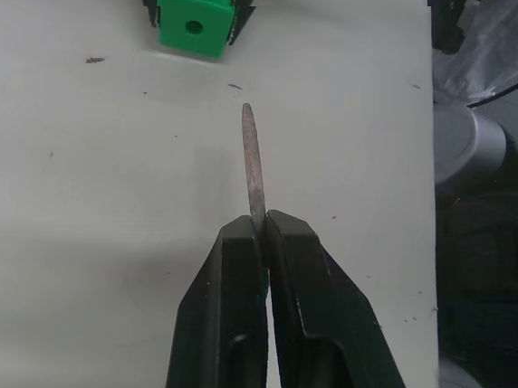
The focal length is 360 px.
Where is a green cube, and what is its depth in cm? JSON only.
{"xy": [196, 12], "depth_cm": 13.6}
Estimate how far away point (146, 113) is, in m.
0.144
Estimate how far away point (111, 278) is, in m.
0.120
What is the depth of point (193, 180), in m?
0.139
